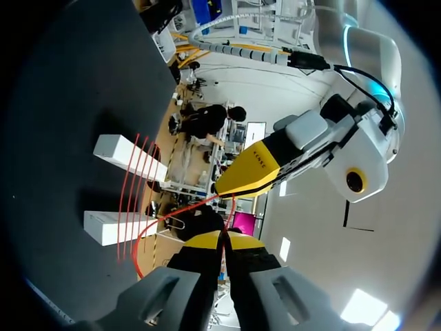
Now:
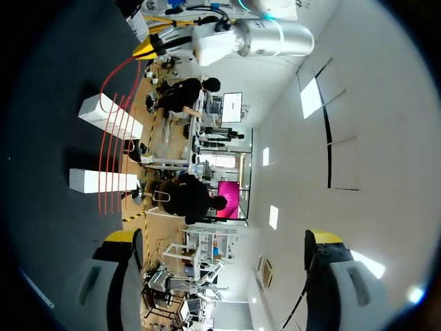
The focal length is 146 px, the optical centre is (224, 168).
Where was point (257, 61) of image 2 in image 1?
[283, 90]
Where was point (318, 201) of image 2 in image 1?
[332, 239]
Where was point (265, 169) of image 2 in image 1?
[281, 200]
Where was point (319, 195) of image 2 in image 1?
[332, 232]
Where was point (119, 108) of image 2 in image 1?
[142, 152]
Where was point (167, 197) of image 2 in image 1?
[181, 225]
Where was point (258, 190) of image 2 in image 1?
[271, 220]
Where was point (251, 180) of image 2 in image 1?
[266, 209]
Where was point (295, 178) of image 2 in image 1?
[312, 213]
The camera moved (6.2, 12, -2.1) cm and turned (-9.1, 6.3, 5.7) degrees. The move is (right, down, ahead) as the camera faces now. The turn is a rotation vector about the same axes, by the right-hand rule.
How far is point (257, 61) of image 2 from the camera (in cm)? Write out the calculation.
Same point in image 1: (283, 90)
Lens distortion: too large to triangulate
Depth by eye ≈ 227.2 cm
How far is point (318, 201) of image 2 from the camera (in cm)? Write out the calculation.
Same point in image 1: (332, 239)
Lens distortion: too large to triangulate
Depth by eye ≈ 179.1 cm
